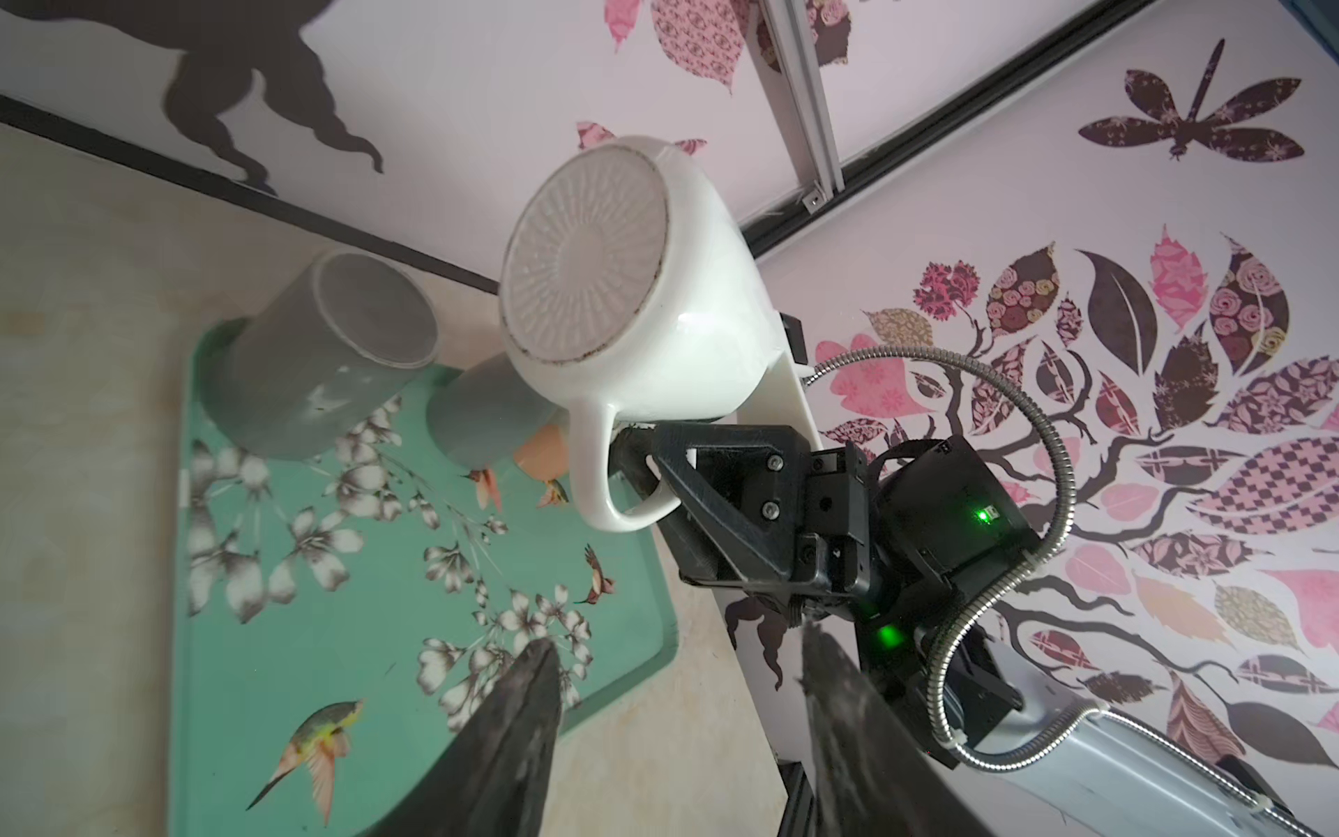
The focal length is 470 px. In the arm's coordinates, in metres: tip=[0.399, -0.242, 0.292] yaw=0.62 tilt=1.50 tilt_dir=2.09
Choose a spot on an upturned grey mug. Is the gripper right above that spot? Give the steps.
Upturned grey mug: pixel (320, 355)
Spot straight below the gripper: below the image
Error right in the image ≈ -0.089 m
Error up in the image ≈ 0.168 m
Image right, in the arm's axes = (cos(yaw), sin(yaw)) = (cos(0.62), sin(0.62)) = (0.814, 0.581)
Image up, in the arm's axes = (-sin(yaw), cos(yaw)) = (-0.581, 0.814)
Move = error right · image right + error up · image up = -0.089 · (0.814, 0.581) + 0.168 · (-0.581, 0.814) = (-0.170, 0.085) m
Goal = tip + move = (0.399, -0.242) + (-0.170, 0.085) = (0.229, -0.157) m
Distance to move = √((-0.170)² + 0.085²) = 0.190 m
Lined up (within 0.02 m)? 0.190 ≥ 0.02, so no
